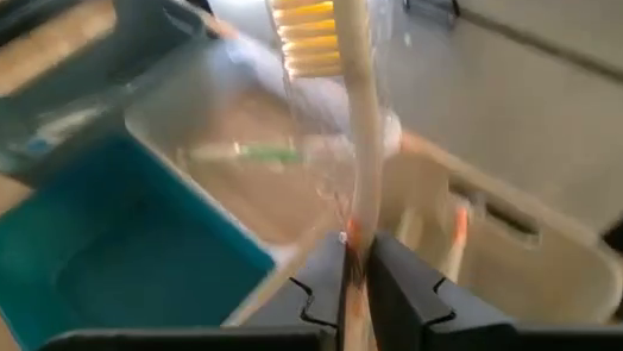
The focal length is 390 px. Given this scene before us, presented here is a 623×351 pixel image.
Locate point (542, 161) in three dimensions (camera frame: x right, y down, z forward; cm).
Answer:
(78.4, -4.8, 127.0)

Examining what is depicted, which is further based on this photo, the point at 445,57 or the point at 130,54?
the point at 445,57

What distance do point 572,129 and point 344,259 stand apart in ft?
5.093

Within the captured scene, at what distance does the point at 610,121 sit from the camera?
4.313 ft

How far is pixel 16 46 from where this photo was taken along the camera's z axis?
489mm

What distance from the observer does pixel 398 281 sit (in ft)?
0.238

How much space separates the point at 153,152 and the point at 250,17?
6.105ft

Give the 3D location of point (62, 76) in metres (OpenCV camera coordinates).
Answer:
(-0.246, -0.098, 0.383)

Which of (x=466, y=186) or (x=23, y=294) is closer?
(x=466, y=186)

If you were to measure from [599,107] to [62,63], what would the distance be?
1626mm

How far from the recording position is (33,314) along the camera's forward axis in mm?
248

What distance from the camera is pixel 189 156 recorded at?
0.346 meters

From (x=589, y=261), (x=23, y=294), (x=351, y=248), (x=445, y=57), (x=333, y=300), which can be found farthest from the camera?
(x=445, y=57)

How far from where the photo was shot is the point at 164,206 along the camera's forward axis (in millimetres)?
332

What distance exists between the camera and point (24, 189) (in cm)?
36.3

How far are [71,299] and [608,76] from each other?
5.896ft

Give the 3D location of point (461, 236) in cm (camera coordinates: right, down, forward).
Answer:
(8.9, 3.6, 22.4)

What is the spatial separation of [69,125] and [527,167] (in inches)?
51.58

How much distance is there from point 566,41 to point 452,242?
1.751 meters

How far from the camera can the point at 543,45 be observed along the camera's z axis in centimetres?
155.0

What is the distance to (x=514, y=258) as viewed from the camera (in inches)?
8.62

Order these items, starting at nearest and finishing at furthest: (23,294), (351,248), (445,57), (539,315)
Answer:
(351,248) < (539,315) < (23,294) < (445,57)

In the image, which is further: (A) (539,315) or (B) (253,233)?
(B) (253,233)
